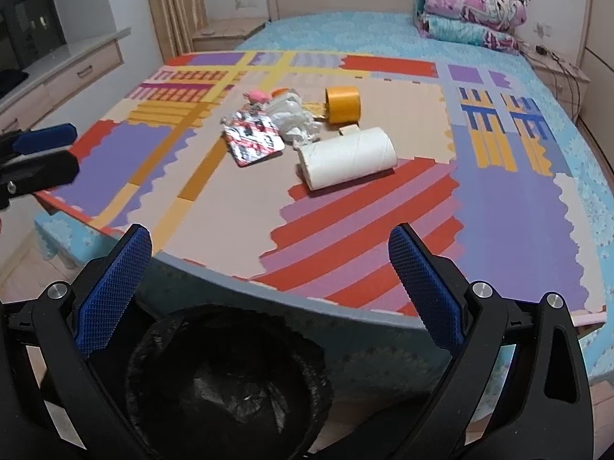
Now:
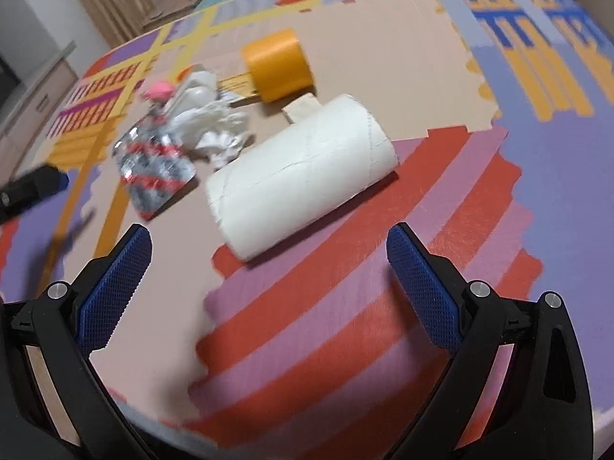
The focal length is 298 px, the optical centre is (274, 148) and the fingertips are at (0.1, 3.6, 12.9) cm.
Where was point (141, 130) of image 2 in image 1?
[245, 115]
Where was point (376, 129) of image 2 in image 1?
[390, 144]
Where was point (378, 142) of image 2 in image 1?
[389, 151]
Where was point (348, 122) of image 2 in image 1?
[378, 138]
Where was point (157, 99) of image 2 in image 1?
[256, 100]
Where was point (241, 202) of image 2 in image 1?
[321, 159]
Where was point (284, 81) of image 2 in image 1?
[345, 114]
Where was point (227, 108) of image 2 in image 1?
[311, 118]
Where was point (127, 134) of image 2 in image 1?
[233, 114]
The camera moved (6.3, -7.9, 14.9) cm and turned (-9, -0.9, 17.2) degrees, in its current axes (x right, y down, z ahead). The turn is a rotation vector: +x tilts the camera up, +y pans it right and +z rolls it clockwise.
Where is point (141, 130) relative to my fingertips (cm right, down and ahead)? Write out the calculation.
Match in image 1: (245, 115)
Lens distortion: too large to triangulate
Depth by eye: about 23.9 cm
Right of the camera: about -11.5 cm
Down from the camera: about -1.6 cm
From the fingertips = (right, down, depth) - fingertips = (-11.5, -1.6, 23.9) - (0.1, 3.6, 12.9) = (-11.6, -5.2, 11.0) cm
Between the fingers? no
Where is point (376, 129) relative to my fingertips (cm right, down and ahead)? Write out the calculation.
Match in image 1: (390, 144)
Lens distortion: small
Without the rotation = (390, 144) rotated by (9, 0.9, -17.2) degrees = (385, 61)
Disparity in y = 61 - 129 = -68 px
Pixels from centre = 61 - 148 = -87 px
Depth = (focal length * move down - pixels from centre * move ahead) / disparity = (298 * (-7.9) - (-87) * 14.9) / (-68) = (-2354.2 - (-1296.3)) / (-68) = -1057.9 / (-68) = 15.6 cm
Right of the camera: about 5.6 cm
Down from the camera: about -1.0 cm
From the fingertips = (right, down, depth) - fingertips = (5.6, -1.0, 15.6) - (0.1, 3.6, 12.9) = (5.5, -4.6, 2.7) cm
Between the fingers? no
